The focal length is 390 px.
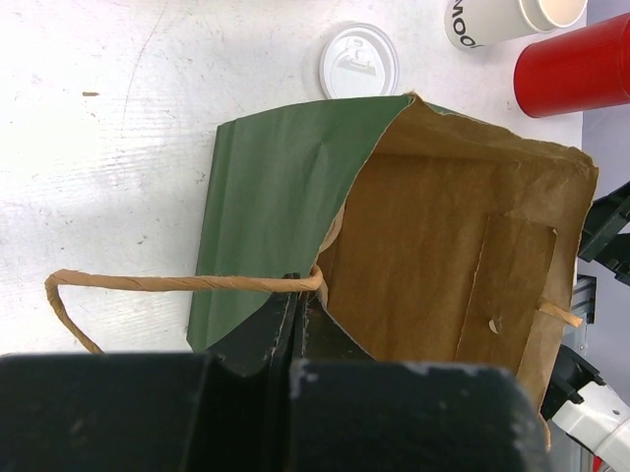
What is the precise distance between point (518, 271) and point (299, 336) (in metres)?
0.160

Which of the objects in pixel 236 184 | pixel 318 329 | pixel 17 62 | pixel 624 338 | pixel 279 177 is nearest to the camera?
pixel 318 329

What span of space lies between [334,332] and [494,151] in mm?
154

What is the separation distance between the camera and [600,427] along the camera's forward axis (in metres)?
0.425

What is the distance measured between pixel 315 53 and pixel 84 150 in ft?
0.802

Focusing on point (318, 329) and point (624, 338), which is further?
point (624, 338)

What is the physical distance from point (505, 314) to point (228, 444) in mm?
198

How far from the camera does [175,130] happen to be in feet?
1.161

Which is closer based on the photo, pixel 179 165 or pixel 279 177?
pixel 279 177

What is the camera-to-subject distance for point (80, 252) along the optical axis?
1.090 feet

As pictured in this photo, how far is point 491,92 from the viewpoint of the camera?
1.747 ft

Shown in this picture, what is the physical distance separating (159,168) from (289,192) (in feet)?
0.725

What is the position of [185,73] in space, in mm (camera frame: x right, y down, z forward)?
(-116, -152, 350)

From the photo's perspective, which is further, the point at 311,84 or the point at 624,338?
the point at 624,338

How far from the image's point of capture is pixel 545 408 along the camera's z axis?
46.4 cm

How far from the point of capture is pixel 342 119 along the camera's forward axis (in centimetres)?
15.1

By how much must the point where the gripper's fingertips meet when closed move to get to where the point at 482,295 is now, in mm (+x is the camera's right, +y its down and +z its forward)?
(102, 14, 71)

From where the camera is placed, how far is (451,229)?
0.793 feet

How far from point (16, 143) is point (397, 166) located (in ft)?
0.967

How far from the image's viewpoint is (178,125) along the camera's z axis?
355 millimetres

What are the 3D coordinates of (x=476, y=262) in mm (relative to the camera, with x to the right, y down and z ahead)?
(96, 13, 226)

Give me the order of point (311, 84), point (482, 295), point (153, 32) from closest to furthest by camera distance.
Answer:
point (482, 295), point (153, 32), point (311, 84)

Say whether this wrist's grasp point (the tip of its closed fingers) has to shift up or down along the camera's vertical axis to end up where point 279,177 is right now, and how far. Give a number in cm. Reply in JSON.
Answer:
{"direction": "up", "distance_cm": 4.9}

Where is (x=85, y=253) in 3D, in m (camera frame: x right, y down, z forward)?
(-0.198, 0.011, 0.334)

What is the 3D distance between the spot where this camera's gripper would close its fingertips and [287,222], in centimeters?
3.5

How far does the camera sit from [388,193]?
0.912 ft

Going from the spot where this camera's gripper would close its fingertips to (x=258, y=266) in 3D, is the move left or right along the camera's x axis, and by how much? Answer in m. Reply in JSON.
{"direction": "left", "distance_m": 0.023}
